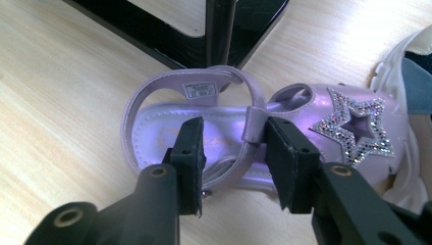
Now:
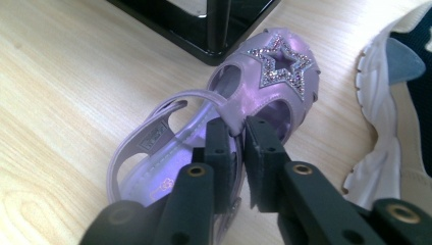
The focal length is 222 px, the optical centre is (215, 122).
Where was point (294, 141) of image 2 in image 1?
hidden
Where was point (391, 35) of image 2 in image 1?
[406, 55]
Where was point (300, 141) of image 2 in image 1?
hidden
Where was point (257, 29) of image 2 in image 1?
[259, 47]
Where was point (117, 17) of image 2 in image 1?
[107, 40]
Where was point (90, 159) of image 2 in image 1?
hidden
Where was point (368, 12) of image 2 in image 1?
[377, 25]
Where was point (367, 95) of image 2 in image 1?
hidden
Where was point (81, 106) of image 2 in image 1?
[70, 145]
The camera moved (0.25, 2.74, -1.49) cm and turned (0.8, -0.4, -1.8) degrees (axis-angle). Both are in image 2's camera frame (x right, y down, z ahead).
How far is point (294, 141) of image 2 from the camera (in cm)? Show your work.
Match in image 1: hidden, so can't triangulate
Estimated depth ≈ 16.8 cm
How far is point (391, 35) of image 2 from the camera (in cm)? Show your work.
Match in image 1: (406, 55)
Lens distortion: small
Corrected for the turn = (406, 55) rotated by (-0.8, 0.4, 1.8) degrees = (410, 64)
Parallax in y = 64 − 35 = 29 px
Pixels from centre = 64 − 122 = -58 px
Depth = (focal length × move down − pixels from centre × move ahead) ÷ parallax = (222 × 2.74 − (-58) × (-1.49)) ÷ 29 = (608.28 − 86.42) ÷ 29 = 521.86 ÷ 29 = 18.0 cm
